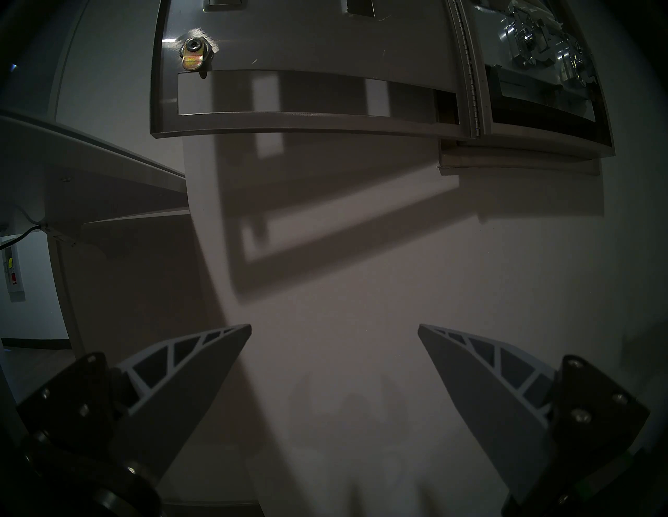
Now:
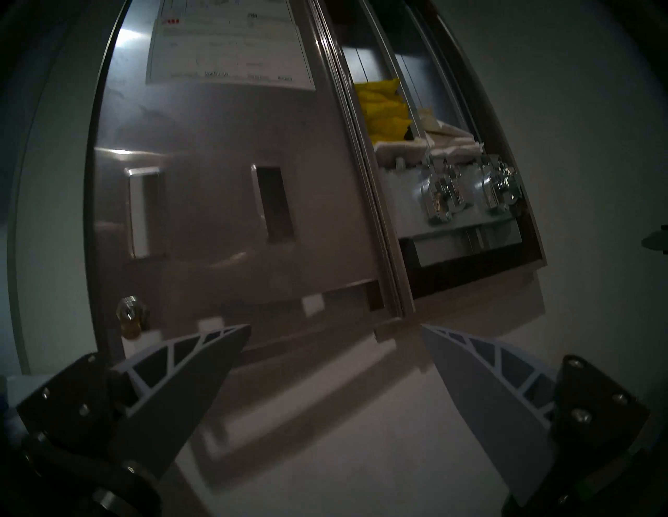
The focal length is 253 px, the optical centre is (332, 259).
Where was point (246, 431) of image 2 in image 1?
[287, 234]
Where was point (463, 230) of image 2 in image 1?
[542, 88]
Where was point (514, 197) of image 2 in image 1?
[590, 77]
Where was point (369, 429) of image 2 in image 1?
[414, 265]
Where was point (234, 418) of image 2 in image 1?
[276, 216]
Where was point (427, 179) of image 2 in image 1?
[512, 24]
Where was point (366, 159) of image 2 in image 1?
out of view
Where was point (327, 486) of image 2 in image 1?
[359, 316]
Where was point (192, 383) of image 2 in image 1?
on the gripper
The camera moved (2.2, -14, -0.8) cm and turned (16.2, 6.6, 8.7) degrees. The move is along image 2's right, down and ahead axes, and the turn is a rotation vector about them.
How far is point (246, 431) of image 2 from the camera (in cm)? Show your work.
Match in image 1: (287, 234)
Lens distortion: too large to triangulate
Depth ≈ 26.9 cm
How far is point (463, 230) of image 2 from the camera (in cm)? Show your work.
Match in image 1: (542, 88)
Lens distortion: too large to triangulate
Depth ≈ 36.0 cm
